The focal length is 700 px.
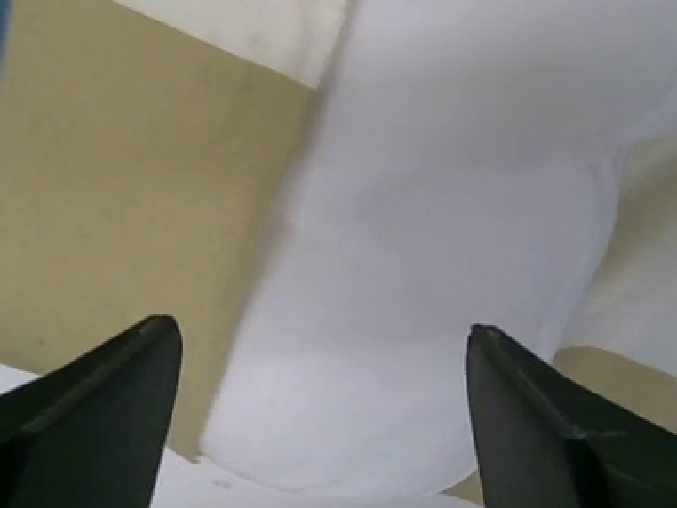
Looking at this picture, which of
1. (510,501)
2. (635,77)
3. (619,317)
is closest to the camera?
(510,501)

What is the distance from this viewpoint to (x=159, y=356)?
0.136 m

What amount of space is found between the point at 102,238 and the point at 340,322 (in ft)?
0.283

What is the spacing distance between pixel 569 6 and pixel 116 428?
6.63 inches

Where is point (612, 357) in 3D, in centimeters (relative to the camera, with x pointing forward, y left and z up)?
(33.6, -13.3, -5.0)

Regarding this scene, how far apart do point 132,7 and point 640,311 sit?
0.255 m

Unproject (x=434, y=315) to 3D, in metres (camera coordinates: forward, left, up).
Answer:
(0.234, -0.032, -0.021)

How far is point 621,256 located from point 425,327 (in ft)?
0.431

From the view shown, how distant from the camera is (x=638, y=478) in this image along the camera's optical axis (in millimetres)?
67

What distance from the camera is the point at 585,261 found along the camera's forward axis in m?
0.231

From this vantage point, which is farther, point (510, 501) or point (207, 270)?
point (207, 270)

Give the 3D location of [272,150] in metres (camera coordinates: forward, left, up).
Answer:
(0.222, 0.021, 0.033)

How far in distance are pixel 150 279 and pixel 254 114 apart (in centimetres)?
6.9

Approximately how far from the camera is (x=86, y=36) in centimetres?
22.0

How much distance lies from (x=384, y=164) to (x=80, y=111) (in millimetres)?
100

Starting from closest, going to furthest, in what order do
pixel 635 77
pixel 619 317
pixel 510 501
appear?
pixel 510 501, pixel 635 77, pixel 619 317

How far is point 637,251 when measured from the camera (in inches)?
12.42

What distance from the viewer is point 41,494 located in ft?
0.281

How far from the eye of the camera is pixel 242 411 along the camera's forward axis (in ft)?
0.822

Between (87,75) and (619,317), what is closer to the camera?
(87,75)

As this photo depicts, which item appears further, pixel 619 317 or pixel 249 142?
pixel 619 317

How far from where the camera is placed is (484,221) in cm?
22.4

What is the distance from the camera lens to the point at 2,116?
232 millimetres
